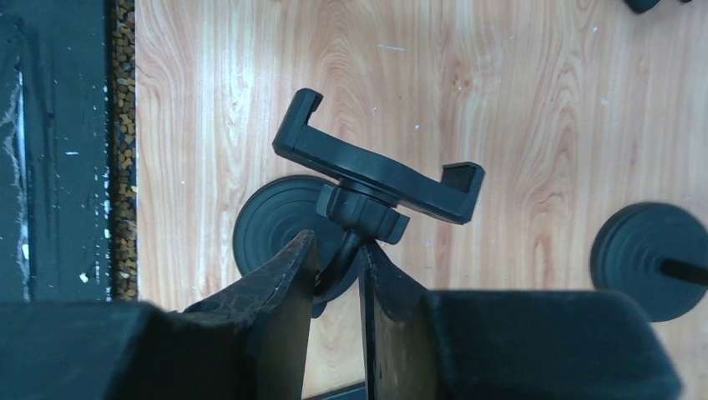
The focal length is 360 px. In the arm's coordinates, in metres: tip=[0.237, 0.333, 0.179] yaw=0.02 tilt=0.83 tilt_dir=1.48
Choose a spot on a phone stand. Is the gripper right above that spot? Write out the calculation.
Phone stand: pixel (376, 178)
Where the gripper would land: (336, 241)
Gap right in the image ≈ 0.011 m
Gap up in the image ≈ 0.026 m
Image right, in the arm's axes = (cos(yaw), sin(yaw)) = (cos(0.02), sin(0.02)) = (1.000, 0.020)
Image up, in the arm's axes = (-sin(yaw), cos(yaw)) = (-0.020, 1.000)
Move = gap right × image right + gap up × image up = 0.011 × (1.000, 0.020) + 0.026 × (-0.020, 1.000) = (0.010, 0.026) m
Goal = tip + move = (0.237, 0.333) + (0.010, 0.026) = (0.247, 0.359) m
Distance to move = √(0.010² + 0.026²) = 0.028 m
Lined up (within 0.02 m)? 0.028 ≥ 0.02, so no
